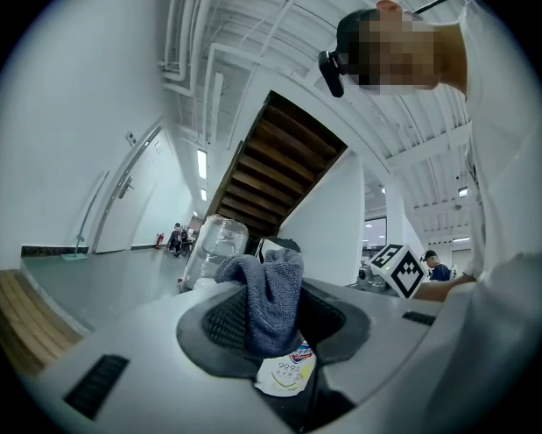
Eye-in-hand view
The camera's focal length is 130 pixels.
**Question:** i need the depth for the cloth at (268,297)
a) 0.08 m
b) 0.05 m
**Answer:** a

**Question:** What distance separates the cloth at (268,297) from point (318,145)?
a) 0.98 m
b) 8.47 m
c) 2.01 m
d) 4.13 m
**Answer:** c

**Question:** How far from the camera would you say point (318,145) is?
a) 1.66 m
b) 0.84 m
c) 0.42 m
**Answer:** a

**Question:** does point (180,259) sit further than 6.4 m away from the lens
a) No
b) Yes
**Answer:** a

